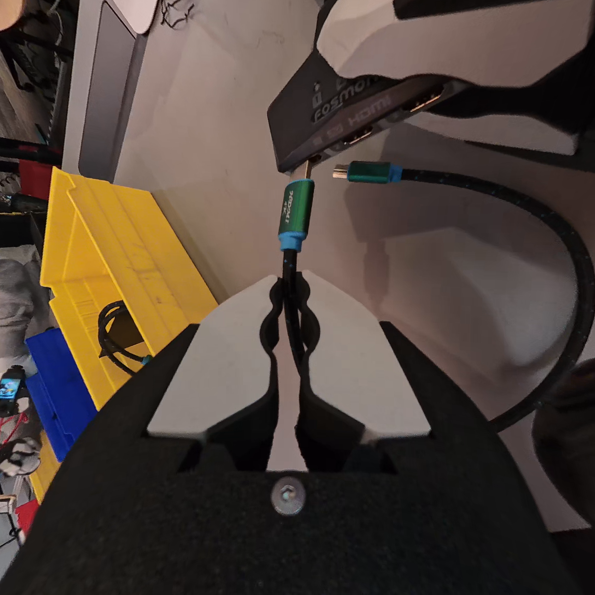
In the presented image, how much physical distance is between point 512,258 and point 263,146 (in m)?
0.22

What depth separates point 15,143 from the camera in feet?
6.78

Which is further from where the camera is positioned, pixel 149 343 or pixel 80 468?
pixel 149 343

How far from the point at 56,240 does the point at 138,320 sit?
8.78 inches

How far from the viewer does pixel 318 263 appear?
0.25 m

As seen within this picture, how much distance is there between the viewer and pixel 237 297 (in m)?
0.11

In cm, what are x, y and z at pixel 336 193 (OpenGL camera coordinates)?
(3.1, 8.4, -22.9)

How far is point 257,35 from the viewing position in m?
0.24

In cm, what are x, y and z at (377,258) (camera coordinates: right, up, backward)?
(6.1, 3.0, -21.9)

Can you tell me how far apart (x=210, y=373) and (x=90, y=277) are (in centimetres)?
48.6

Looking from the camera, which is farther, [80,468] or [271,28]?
[271,28]

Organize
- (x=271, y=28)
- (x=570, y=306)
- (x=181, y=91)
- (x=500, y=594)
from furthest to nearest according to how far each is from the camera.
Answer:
1. (x=181, y=91)
2. (x=271, y=28)
3. (x=570, y=306)
4. (x=500, y=594)

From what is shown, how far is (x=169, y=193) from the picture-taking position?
1.179ft

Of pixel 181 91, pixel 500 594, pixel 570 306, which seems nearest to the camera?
pixel 500 594

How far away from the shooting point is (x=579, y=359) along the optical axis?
6.38 inches

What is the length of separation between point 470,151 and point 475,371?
0.14m

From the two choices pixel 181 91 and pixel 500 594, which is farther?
pixel 181 91

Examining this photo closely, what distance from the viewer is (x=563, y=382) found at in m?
0.08

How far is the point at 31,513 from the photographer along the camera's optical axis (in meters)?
1.28

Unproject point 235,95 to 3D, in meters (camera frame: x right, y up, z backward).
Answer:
(-0.059, 0.191, -0.267)

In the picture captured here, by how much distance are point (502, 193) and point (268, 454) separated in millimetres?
339

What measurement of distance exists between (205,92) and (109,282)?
0.33 meters

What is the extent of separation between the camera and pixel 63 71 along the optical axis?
184.7 cm
